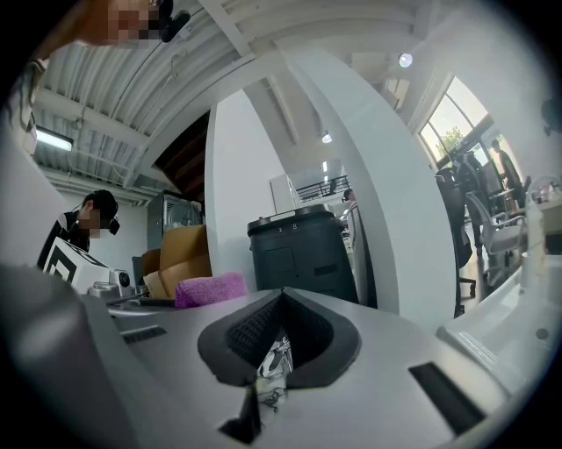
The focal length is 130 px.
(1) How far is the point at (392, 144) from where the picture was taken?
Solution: The point at (392, 144) lies at roughly 280 millimetres from the camera.
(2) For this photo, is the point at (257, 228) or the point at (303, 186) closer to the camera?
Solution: In the comparison between the point at (257, 228) and the point at (303, 186), the closer to the camera is the point at (257, 228).
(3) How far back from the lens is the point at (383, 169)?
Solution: The point at (383, 169) has a depth from the camera of 290 millimetres.
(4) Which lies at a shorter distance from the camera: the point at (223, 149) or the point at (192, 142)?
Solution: Comparing how far the point at (223, 149) and the point at (192, 142) are from the camera, the nearer is the point at (223, 149).
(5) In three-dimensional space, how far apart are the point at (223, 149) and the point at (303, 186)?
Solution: Measured point to point, the point at (223, 149) and the point at (303, 186) are 5142 millimetres apart.
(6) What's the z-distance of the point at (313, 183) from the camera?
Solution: The point at (313, 183) sits 5617 millimetres from the camera.
